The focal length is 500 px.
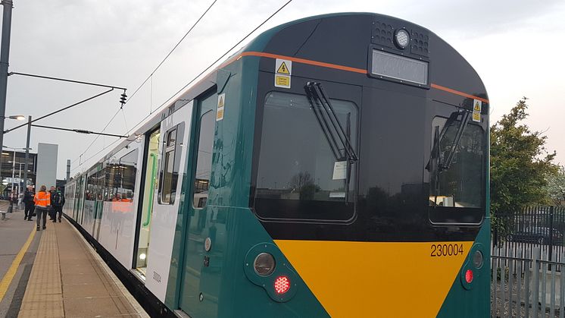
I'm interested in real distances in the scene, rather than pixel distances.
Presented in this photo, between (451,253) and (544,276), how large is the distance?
9.02ft

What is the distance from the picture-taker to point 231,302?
3139 millimetres

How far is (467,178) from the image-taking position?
4.11 m

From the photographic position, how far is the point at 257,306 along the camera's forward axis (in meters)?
3.18

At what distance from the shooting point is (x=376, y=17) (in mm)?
3740

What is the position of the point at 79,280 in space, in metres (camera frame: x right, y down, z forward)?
(-3.15, 1.88, 7.70)

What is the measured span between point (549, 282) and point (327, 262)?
20.0ft

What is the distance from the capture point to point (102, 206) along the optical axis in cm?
1131

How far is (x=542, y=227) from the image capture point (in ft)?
33.9

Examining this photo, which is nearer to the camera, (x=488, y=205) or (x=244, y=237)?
(x=244, y=237)

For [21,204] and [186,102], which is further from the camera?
[21,204]

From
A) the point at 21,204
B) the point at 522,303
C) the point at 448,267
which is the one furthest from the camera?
the point at 21,204

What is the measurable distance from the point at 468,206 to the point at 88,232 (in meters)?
13.1

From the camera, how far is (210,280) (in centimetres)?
346

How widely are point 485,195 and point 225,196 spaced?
228cm

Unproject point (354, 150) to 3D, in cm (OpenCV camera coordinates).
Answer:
(51, -6, 351)

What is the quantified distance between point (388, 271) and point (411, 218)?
0.43 metres

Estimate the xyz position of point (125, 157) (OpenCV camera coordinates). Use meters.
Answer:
(-2.79, -0.03, 8.80)

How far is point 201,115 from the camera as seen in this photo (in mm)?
4328

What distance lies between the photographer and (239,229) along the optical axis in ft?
10.4

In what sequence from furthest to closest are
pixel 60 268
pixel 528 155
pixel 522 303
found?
pixel 528 155 > pixel 60 268 > pixel 522 303

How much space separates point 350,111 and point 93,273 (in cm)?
649

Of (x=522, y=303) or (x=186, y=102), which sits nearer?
(x=186, y=102)
